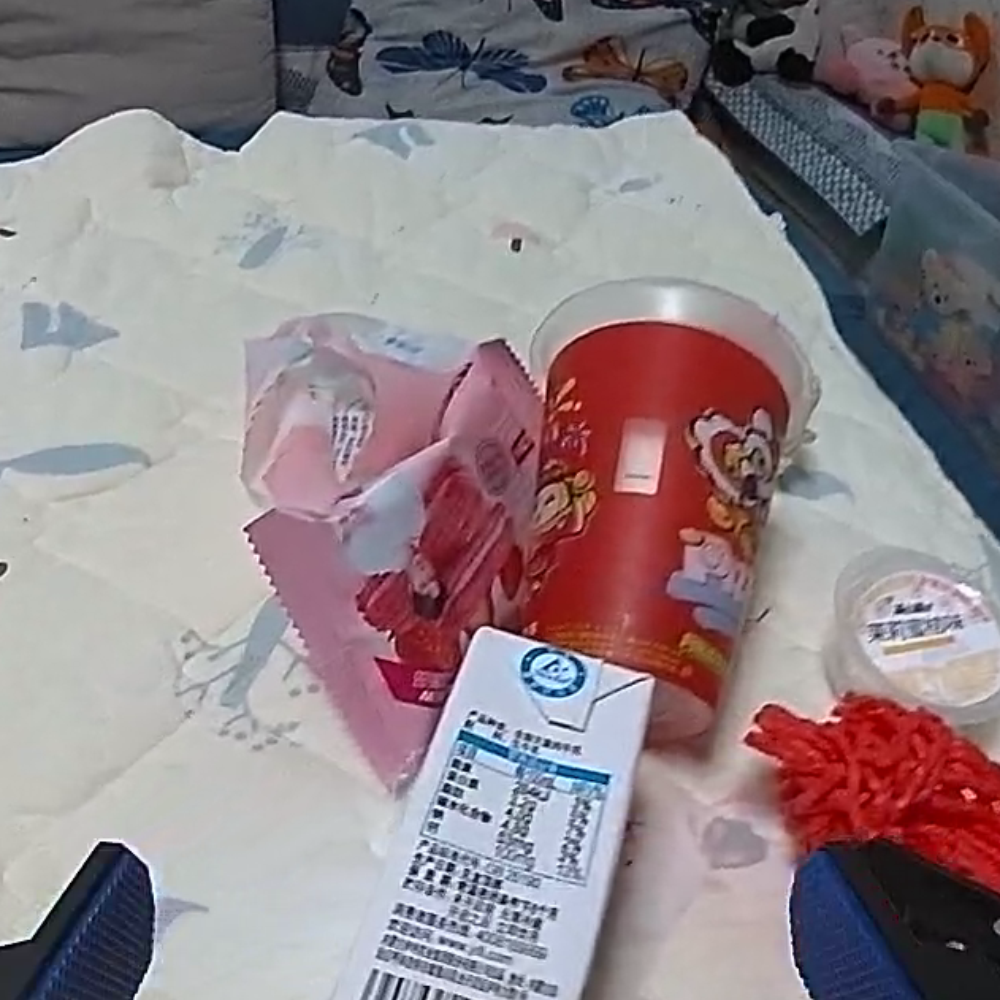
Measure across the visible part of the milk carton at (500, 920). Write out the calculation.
True span ≈ 4.0 cm
Opposite edges: (379, 881), (596, 951)
Apparent span = √((596 - 379)² + (951 - 881)²) = 228 px
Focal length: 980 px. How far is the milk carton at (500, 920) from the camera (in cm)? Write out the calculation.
Depth = focal length · true span / apparent span = 980 · 4.0 / 228 = 17.2 cm
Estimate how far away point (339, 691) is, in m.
0.243
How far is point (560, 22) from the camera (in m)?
1.351
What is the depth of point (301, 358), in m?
0.306
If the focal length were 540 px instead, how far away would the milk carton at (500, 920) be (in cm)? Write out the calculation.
Depth = focal length · true span / apparent span = 540 · 4.0 / 228 = 9.5 cm
